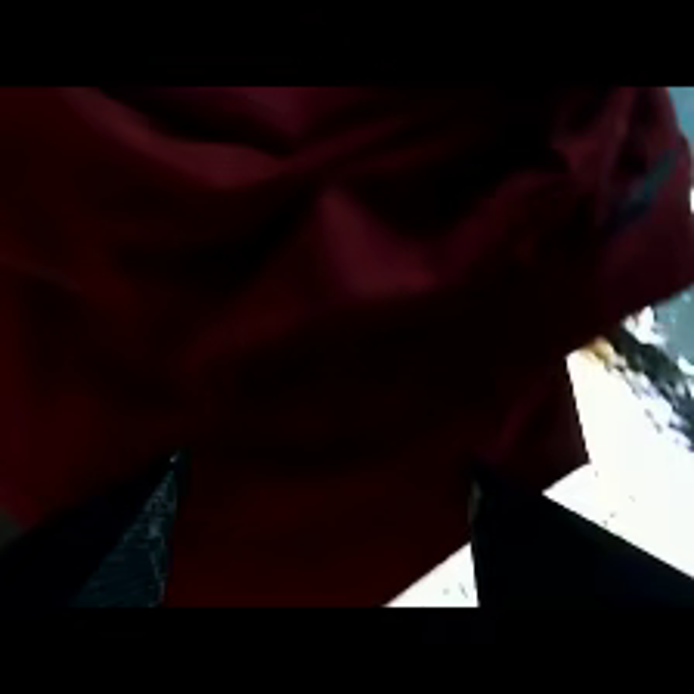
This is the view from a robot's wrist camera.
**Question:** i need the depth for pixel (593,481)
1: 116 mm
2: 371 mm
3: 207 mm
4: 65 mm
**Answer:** 3

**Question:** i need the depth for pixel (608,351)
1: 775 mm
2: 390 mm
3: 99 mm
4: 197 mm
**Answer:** 4

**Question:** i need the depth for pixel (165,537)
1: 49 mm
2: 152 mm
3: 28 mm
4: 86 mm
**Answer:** 2

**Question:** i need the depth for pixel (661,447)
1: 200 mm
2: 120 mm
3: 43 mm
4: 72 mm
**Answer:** 1

